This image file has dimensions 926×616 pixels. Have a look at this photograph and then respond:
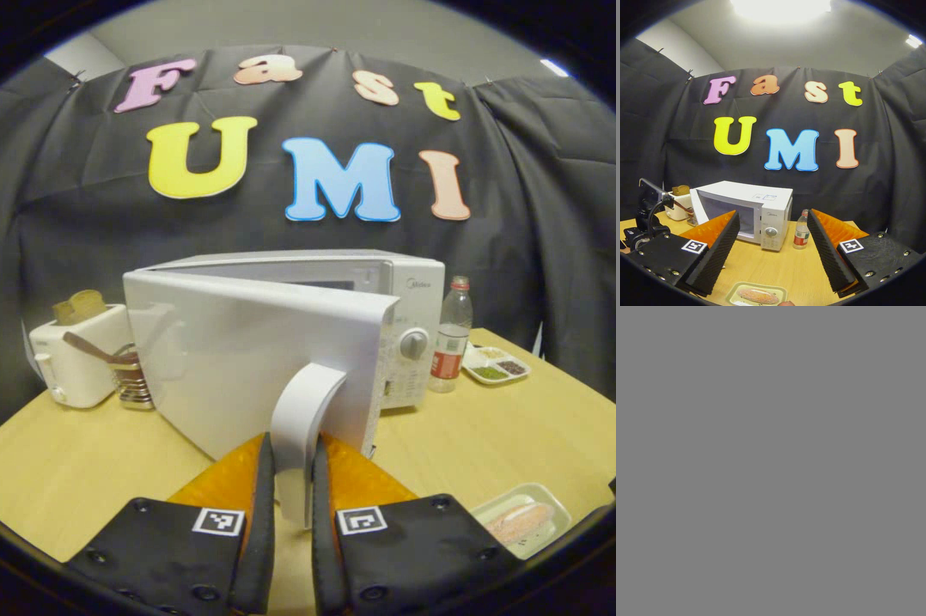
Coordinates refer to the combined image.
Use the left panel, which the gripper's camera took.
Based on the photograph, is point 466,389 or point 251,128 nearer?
point 466,389

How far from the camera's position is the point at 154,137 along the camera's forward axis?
24.00 inches

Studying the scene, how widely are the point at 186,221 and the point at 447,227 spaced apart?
2.731ft

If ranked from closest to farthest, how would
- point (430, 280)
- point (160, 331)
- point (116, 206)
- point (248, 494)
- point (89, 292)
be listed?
point (248, 494) < point (160, 331) < point (430, 280) < point (89, 292) < point (116, 206)

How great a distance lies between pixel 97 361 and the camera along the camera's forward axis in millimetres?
406

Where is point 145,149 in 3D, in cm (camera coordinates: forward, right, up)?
(60.4, -49.7, 57.0)

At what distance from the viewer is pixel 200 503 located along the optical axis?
6.8cm

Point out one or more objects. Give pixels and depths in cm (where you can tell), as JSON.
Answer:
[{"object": "white toaster", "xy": [78, 363], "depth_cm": 35.4}, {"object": "white microwave", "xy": [403, 308]}, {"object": "water bottle", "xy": [451, 338]}]

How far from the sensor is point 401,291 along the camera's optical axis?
346mm

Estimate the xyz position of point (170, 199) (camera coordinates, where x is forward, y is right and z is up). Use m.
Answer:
(0.670, -0.398, 0.366)

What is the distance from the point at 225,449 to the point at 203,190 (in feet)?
2.489

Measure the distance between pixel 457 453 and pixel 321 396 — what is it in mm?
338

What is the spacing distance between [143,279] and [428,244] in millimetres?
823

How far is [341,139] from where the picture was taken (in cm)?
73.8

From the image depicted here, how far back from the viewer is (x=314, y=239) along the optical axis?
80.0 cm

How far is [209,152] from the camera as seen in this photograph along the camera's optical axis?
67.7 cm

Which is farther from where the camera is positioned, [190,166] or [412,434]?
[190,166]

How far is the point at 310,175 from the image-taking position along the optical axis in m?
0.748
